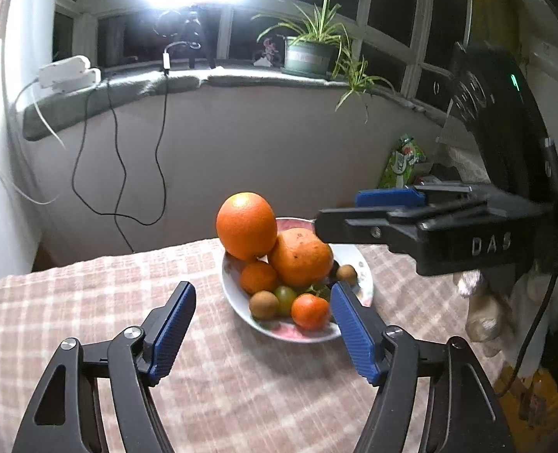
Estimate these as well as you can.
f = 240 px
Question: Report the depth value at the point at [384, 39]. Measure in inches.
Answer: 47.8 inches.

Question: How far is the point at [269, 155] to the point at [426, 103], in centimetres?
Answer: 197.3 centimetres.

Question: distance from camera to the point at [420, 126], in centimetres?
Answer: 82.3 centimetres.

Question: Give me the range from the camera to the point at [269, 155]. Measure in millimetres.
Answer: 611 millimetres.

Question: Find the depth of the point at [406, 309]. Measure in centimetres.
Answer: 27.8 centimetres.

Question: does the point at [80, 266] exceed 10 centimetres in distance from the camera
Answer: Yes.

